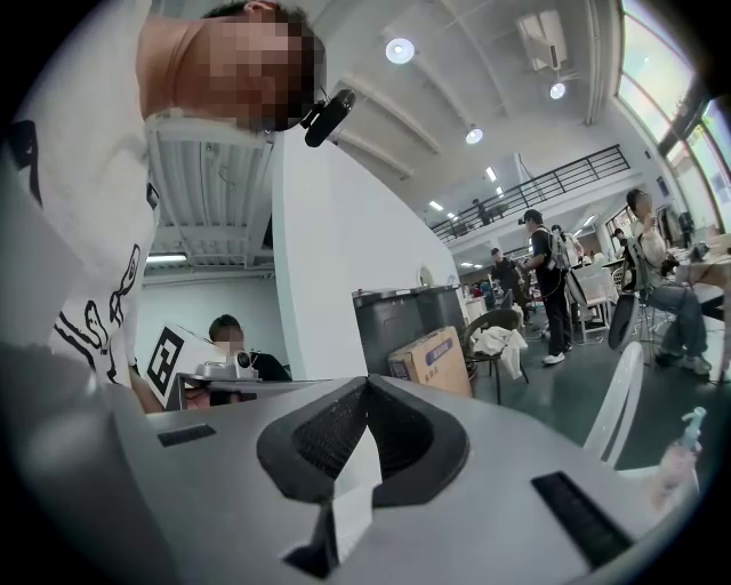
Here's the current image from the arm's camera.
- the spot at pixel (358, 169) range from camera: 232 cm.
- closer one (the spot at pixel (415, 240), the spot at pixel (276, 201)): The spot at pixel (276, 201).
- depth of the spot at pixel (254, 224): 195 cm.
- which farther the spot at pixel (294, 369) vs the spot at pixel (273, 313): The spot at pixel (273, 313).
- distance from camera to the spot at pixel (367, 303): 99 cm.
